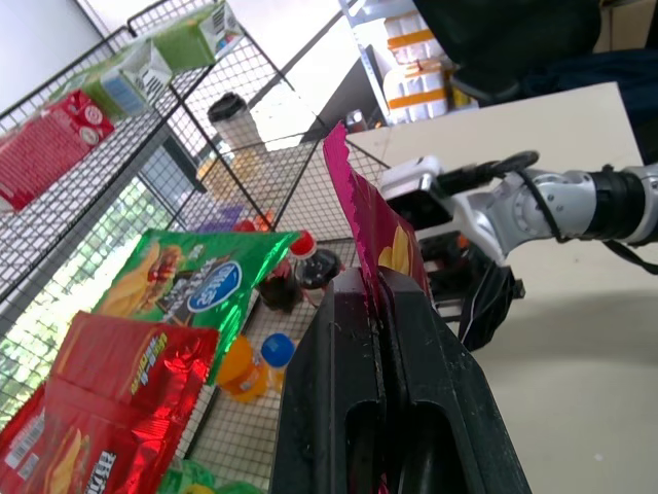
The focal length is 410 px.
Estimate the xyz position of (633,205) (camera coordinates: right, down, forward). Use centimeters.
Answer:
(23.1, -3.3, 30.5)

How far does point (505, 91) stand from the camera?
0.922 m

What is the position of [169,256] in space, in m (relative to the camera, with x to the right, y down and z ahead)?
(-0.132, 0.006, 0.334)

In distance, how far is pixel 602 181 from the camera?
308mm

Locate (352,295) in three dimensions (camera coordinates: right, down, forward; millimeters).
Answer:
(4, 9, 79)

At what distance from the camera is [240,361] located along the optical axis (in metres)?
0.442

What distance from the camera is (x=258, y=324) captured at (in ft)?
1.905

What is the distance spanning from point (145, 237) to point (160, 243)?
0.094ft

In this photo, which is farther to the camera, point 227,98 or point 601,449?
point 227,98

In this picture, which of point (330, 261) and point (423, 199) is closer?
point (423, 199)

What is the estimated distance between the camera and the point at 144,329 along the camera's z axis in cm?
26.1

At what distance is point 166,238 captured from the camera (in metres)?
0.357

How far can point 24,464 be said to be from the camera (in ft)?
0.872

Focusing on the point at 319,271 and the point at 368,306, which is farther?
the point at 319,271

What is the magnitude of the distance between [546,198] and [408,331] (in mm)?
288

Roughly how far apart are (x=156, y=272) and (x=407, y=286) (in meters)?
0.291

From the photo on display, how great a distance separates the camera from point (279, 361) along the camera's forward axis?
0.331 m

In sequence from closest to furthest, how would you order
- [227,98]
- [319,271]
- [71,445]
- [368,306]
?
1. [368,306]
2. [71,445]
3. [319,271]
4. [227,98]

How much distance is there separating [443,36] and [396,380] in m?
1.217

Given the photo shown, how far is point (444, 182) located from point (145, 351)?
0.215m

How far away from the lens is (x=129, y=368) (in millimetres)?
250

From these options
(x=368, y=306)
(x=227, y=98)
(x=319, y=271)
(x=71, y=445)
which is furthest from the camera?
(x=227, y=98)

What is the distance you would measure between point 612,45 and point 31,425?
1.440m
